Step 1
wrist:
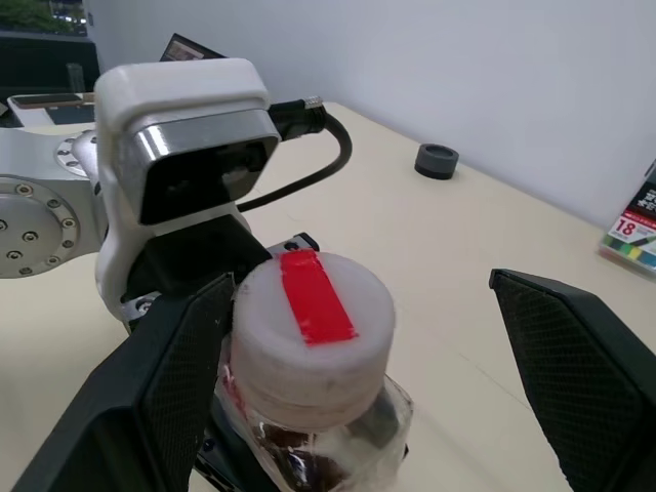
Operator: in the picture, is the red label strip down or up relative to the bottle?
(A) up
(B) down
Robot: (A)
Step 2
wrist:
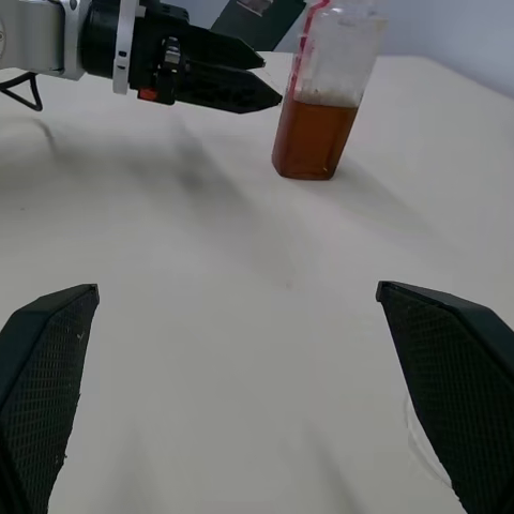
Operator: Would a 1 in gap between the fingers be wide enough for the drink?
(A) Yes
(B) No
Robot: (B)
